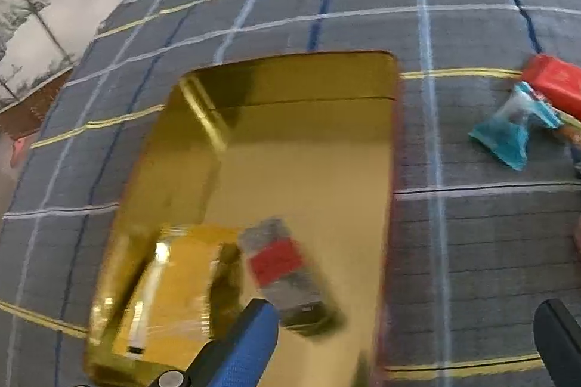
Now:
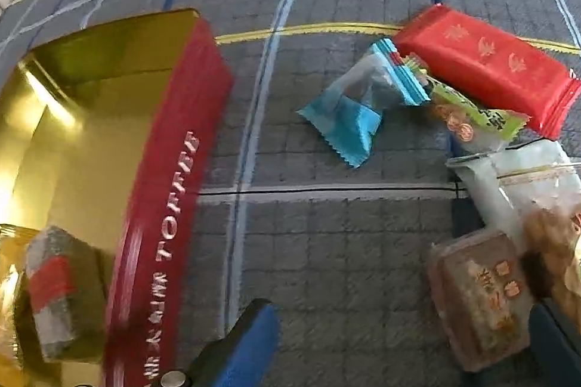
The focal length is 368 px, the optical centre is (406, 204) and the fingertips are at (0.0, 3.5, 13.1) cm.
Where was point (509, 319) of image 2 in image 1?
out of view
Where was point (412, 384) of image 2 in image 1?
[574, 313]
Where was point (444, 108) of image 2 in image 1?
[569, 129]
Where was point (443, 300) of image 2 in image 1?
out of view
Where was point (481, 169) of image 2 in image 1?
out of view
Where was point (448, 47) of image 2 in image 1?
[560, 87]
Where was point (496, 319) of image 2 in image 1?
out of view
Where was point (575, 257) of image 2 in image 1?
out of view
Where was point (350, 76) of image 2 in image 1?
[508, 107]
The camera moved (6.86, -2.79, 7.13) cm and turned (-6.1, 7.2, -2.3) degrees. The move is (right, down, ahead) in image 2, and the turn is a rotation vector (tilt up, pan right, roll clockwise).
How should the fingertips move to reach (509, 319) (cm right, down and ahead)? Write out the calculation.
Match in image 1: out of view, so can't triangulate
Depth by eye ~ 12.9 cm
Right of the camera ~ 3.8 cm
Down from the camera ~ 4.3 cm
From the fingertips = (right, down, depth) - fingertips = (3.8, 4.3, 12.9) - (0.0, 3.5, 13.1) = (3.8, 0.8, -0.2) cm
Between the fingers? maybe
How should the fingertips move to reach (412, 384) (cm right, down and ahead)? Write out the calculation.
Match in image 1: (574, 313)
Lens distortion: significant, but it mostly cancels in the depth
Without the rotation = (574, 313) rotated by (6.1, -7.2, 2.3) degrees = (514, 273)
Parallax in y = 273 - 384 = -111 px
Pixels from centre = 273 - 204 = 69 px
Depth = (focal length * move down - pixels from centre * move ahead) / parallax = (368 * (-2.79) - 69 * 7.13) / (-111) = (-1026.72 - 491.97) / (-111) = -1518.69 / (-111) = 13.7 cm
Right of the camera ~ 0.3 cm
Down from the camera ~ 7.3 cm
From the fingertips = (right, down, depth) - fingertips = (0.3, 7.3, 13.7) - (0.0, 3.5, 13.1) = (0.3, 3.8, 0.6) cm
Between the fingers? no
